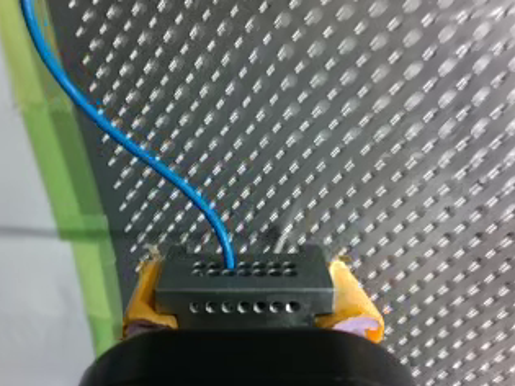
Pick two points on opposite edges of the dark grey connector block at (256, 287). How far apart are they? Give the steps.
Actual span ≈ 4.0 cm
Opposite edges: (155, 290), (332, 285)
Apparent span = sqrt((332 - 155)^2 + (290 - 285)^2) = 177 px
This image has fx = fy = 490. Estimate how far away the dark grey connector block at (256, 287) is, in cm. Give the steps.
Depth = focal length * actual span / apparent span = 490 * 4.0 / 177 = 11.1 cm
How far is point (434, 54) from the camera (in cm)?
30.7
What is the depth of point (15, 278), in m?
0.487
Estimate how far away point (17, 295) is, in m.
0.497
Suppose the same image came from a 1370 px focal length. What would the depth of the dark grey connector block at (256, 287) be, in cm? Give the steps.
Depth = focal length * actual span / apparent span = 1370 * 4.0 / 177 = 31.0 cm
